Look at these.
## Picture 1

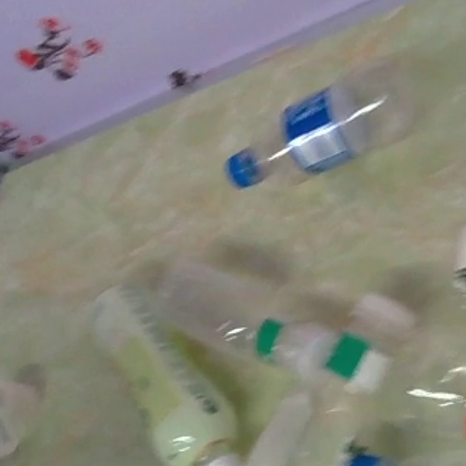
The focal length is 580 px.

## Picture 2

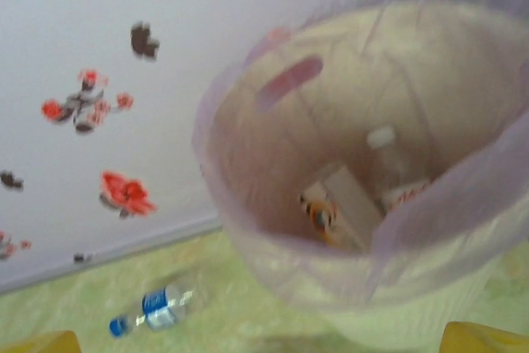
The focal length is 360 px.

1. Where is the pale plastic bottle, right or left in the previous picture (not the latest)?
right
